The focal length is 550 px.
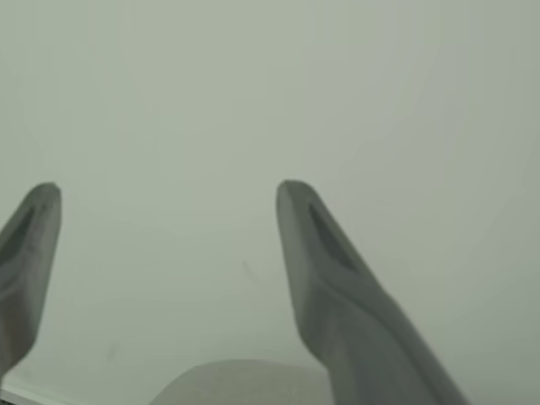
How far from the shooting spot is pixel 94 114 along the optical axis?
2.188ft

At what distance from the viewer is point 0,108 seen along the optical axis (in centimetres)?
69.8

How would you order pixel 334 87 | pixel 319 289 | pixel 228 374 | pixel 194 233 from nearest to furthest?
pixel 319 289
pixel 228 374
pixel 334 87
pixel 194 233

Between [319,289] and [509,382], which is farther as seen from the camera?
[509,382]

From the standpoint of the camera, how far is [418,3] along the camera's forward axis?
55.7 cm

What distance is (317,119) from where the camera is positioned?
60.7 centimetres

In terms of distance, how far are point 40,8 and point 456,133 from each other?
0.512 m

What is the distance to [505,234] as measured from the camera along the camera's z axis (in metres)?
0.593

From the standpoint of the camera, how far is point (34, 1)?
0.644m

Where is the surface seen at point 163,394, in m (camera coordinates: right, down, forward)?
(-0.101, 0.182, 0.507)

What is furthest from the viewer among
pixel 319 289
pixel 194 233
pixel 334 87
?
pixel 194 233

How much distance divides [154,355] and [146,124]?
321 millimetres

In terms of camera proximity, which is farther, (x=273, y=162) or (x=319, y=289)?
(x=273, y=162)

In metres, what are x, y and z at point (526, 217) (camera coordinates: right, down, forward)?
(0.246, 0.013, 0.584)

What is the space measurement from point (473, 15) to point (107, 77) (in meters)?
0.406

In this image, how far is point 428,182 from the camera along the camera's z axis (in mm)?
596

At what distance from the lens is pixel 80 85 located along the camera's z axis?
0.662m

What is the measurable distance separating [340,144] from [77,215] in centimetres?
36.0

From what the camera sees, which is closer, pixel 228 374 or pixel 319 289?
pixel 319 289

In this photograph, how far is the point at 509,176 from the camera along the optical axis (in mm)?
578

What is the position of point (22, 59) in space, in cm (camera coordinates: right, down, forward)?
(-32.9, -19.3, 67.0)

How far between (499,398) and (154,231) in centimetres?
43.0

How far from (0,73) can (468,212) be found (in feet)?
1.976
